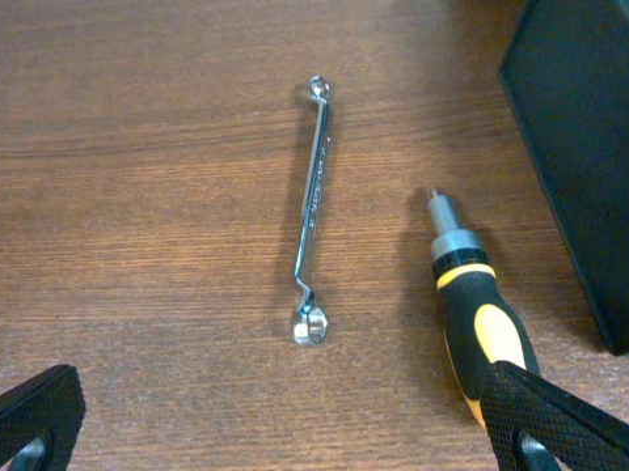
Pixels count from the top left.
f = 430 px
the silver wrench at (308,322) lateral side vs the fingertips: Right.
the silver wrench at (308,322) forward distance from tips along the gripper's axis: 0.087 m.
the yellow-and-black screwdriver at (486,339) L/R of the jaws: Right.
